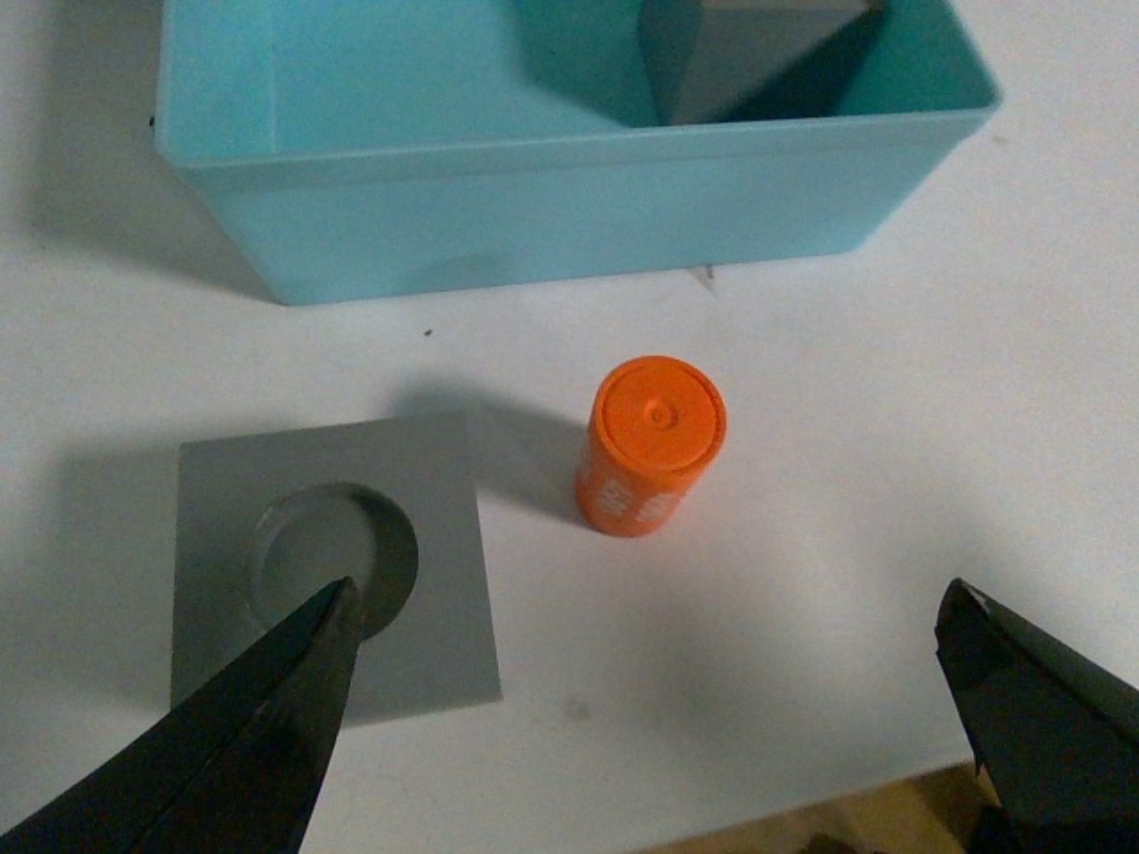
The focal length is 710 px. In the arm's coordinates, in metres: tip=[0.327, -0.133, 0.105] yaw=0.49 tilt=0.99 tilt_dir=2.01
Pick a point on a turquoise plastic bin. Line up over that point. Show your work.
Turquoise plastic bin: pixel (492, 168)
Where the gripper would land: (538, 713)
Offset right in the picture: about -0.029 m
Offset up in the picture: about 0.172 m
Picture right, in the arm's axes = (cos(yaw), sin(yaw)) = (cos(0.49), sin(0.49)) = (0.882, 0.471)
Picture up, in the arm's axes = (-sin(yaw), cos(yaw)) = (-0.471, 0.882)
Move = offset right * picture right + offset up * picture up = -0.029 * (0.882, 0.471) + 0.172 * (-0.471, 0.882) = (-0.107, 0.138) m
New position = tip + move = (0.327, -0.133) + (-0.107, 0.138) = (0.220, 0.005) m
Distance to move = sqrt((-0.107)^2 + 0.138^2) = 0.175 m
Already lined up (within 0.02 m)? 0.175 >= 0.02, so no
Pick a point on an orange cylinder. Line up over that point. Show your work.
Orange cylinder: pixel (659, 422)
Where the gripper would land: (538, 713)
Offset right in the picture: about 0.030 m
Offset up in the picture: about 0.082 m
Picture right, in the arm's axes = (cos(yaw), sin(yaw)) = (cos(0.49), sin(0.49)) = (0.882, 0.471)
Picture up, in the arm's axes = (-sin(yaw), cos(yaw)) = (-0.471, 0.882)
Move = offset right * picture right + offset up * picture up = 0.030 * (0.882, 0.471) + 0.082 * (-0.471, 0.882) = (-0.012, 0.086) m
New position = tip + move = (0.327, -0.133) + (-0.012, 0.086) = (0.315, -0.047) m
Distance to move = sqrt((-0.012)^2 + 0.086^2) = 0.087 m
Already lined up (within 0.02 m)? 0.087 >= 0.02, so no
